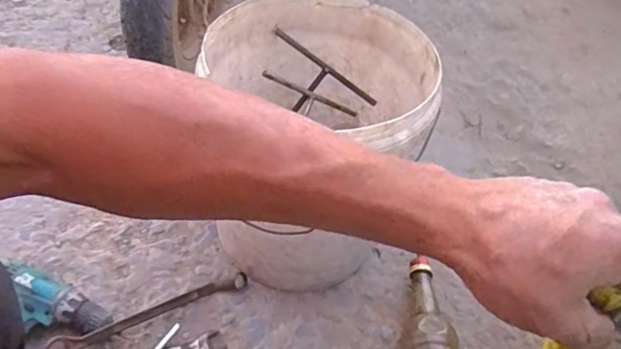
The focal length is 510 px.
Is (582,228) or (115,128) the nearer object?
(115,128)

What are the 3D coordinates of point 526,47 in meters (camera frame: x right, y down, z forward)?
(0.593, -0.351, 1.431)

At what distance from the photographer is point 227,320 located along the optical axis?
769 millimetres

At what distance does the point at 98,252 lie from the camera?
32.42 inches

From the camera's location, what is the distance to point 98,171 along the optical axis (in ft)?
0.825

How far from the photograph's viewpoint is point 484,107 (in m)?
1.234

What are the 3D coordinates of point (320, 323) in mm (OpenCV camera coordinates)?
(14, 221, 778)

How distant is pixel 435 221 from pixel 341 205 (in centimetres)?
4.8

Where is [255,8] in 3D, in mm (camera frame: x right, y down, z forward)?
(-79, -238, 718)

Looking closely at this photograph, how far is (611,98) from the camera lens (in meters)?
1.305

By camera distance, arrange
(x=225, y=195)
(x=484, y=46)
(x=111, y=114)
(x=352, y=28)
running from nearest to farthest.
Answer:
(x=111, y=114)
(x=225, y=195)
(x=352, y=28)
(x=484, y=46)

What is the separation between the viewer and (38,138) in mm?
235

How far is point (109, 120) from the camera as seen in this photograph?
0.798ft

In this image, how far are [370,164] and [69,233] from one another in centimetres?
72.3

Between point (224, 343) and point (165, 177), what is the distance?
55.1cm

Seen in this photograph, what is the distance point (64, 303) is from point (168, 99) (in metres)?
0.570

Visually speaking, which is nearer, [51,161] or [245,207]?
[51,161]

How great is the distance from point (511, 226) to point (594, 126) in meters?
1.099

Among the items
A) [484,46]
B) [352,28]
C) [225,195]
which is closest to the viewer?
[225,195]

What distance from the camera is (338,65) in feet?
2.696

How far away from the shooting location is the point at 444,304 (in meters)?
0.836

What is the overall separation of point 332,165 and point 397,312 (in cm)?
59.1

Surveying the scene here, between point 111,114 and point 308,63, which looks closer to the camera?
point 111,114
